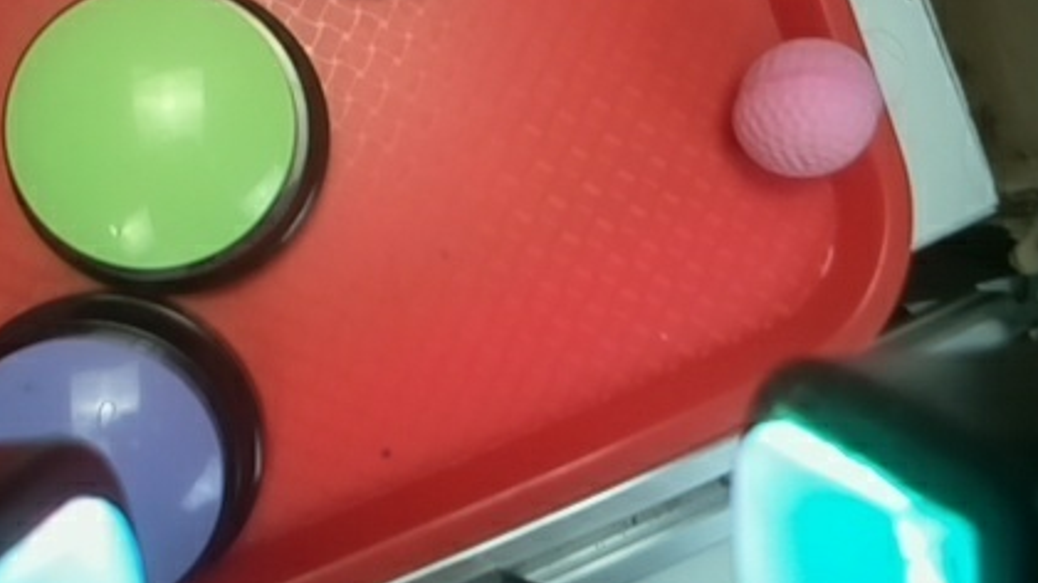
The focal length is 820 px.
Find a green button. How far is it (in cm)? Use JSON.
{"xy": [159, 109], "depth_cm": 20.0}
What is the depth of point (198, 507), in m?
0.20
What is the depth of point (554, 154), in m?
0.25
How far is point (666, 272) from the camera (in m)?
0.25
